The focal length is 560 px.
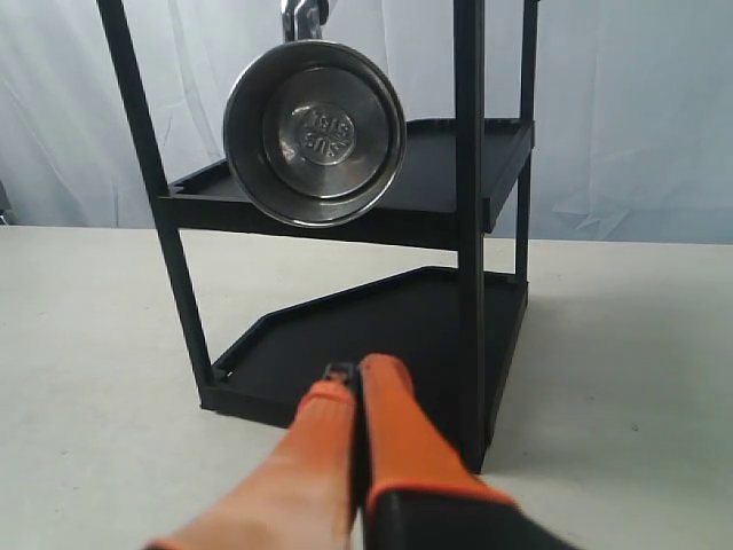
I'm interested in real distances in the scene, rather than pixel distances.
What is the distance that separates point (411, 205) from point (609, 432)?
0.711ft

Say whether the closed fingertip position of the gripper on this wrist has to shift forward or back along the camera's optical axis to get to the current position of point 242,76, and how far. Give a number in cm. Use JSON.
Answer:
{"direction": "forward", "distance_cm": 13.2}

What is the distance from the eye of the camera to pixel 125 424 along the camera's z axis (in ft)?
1.458

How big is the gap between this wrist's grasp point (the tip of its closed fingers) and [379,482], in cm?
4.6

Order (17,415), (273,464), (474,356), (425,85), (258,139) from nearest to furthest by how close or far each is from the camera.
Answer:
1. (273,464)
2. (258,139)
3. (474,356)
4. (17,415)
5. (425,85)

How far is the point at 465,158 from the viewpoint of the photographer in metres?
0.273

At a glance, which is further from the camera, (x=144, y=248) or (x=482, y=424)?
(x=144, y=248)

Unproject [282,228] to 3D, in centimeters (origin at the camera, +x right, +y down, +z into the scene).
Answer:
(-5.1, -1.5, 34.6)

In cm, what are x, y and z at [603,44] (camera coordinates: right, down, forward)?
(27.3, -23.9, 65.2)

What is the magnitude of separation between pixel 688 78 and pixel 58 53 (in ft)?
2.850

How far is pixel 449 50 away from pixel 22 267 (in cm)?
62.2

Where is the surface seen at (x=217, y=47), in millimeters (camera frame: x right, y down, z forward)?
(-205, -285, 790)

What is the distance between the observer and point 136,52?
32.76 inches

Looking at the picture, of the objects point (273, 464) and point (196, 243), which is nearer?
point (273, 464)

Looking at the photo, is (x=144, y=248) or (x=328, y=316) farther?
(x=144, y=248)

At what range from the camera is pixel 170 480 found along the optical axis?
38.6cm

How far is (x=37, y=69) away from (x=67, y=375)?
599 mm

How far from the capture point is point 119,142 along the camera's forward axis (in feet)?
2.994

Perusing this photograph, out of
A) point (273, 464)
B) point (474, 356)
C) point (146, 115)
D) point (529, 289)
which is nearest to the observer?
point (273, 464)

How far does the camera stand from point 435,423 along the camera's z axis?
0.394 m

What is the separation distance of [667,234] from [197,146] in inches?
26.53

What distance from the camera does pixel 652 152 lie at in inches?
27.14

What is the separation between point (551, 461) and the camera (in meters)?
0.368

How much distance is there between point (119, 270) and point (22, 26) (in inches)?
17.70

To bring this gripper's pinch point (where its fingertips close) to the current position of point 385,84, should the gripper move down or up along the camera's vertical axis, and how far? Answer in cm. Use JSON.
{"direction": "up", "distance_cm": 10.8}

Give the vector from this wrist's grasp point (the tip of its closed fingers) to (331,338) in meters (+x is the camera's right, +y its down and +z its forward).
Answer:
(-0.029, 0.045, 0.385)

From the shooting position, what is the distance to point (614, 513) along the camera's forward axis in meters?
0.328
